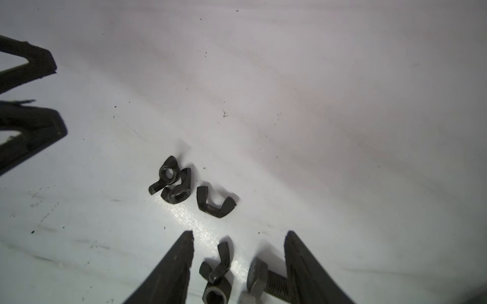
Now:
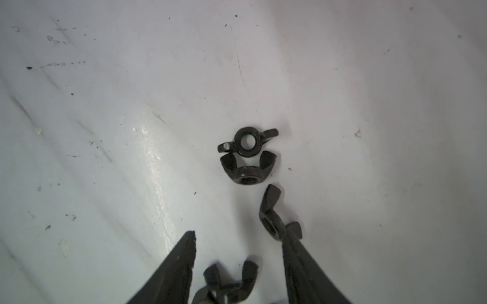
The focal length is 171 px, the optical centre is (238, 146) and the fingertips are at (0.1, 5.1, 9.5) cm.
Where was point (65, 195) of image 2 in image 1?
[99, 291]
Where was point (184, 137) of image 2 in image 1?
[135, 199]
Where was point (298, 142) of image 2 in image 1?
[197, 148]
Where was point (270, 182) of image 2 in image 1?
[197, 185]
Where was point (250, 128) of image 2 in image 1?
[163, 165]
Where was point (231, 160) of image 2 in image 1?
[166, 192]
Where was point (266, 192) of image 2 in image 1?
[196, 194]
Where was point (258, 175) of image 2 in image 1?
[183, 188]
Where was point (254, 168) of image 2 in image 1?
[178, 186]
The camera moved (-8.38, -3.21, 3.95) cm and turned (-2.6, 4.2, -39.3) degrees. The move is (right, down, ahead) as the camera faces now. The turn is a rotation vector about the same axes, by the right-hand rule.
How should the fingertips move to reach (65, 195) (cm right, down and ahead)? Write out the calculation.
Match in image 1: (99, 291)
Lens distortion: small, but non-square pixels can throw off triangulation
Estimated depth ≈ 13.9 cm
Right of the camera ≈ -14.1 cm
Down from the camera ≈ 3.8 cm
From the fingertips = (right, down, depth) - fingertips = (-14.1, 3.8, 13.9) - (0.1, 5.1, 9.5) = (-14.2, -1.3, 4.4) cm
If I closed now, would that point be between the fingertips? no
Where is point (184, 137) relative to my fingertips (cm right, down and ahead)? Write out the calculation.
Match in image 1: (135, 199)
Lens distortion: small
With the camera's turn undone = (135, 199) rotated by (2.6, -4.2, 39.3) degrees = (110, 109)
Shift in x = 110 - 184 = -74 px
Pixels from centre = 110 - 238 = -128 px
Depth = (focal length × move right - pixels from centre × move ahead) / shift = (171 × (-8.38) - (-128) × 3.95) / (-74) = (-1432.98 - (-505.6)) / (-74) = -927.38 / (-74) = 12.5 cm
Right of the camera = (x - centre x) × depth / focal length = (184 - 238) × 12.5 / 171 = -3.9 cm
Down from the camera = (y - centre y) × depth / focal length = (137 - 146) × 12.5 / 171 = -0.7 cm
From the fingertips = (right, down, depth) - fingertips = (-3.9, -0.7, 12.5) - (0.1, 5.1, 9.5) = (-4.0, -5.8, 3.0) cm
If I closed now, would that point be between the fingertips? no
